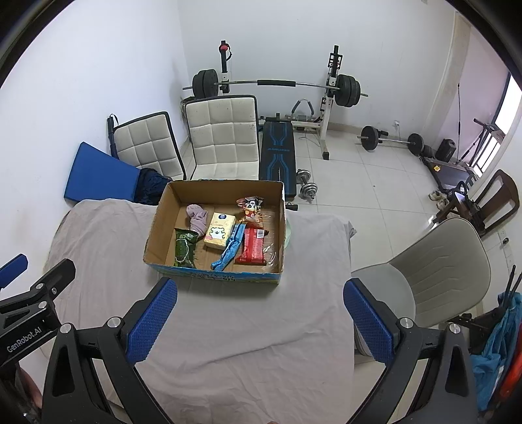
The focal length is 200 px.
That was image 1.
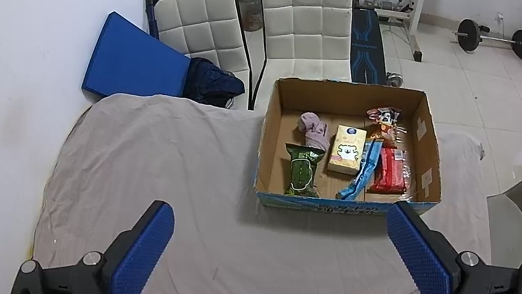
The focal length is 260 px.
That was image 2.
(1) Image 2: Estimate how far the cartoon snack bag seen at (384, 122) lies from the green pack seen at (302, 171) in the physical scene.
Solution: 20.9 cm
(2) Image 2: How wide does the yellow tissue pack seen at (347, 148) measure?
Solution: 6.6 cm
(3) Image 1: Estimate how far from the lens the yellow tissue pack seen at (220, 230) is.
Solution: 53.2 cm
